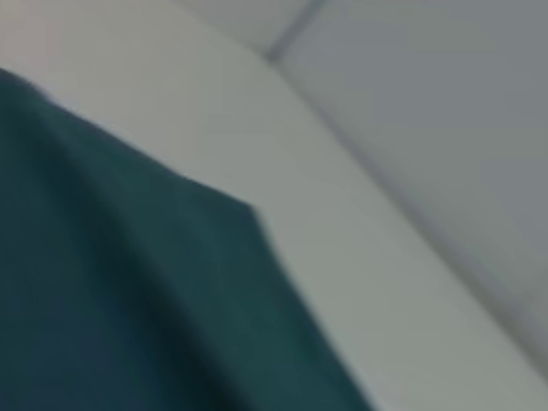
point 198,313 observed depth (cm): 57.8
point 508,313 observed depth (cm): 112.2
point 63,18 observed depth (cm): 90.3
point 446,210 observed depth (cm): 118.7
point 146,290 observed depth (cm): 57.7
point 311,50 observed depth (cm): 132.9
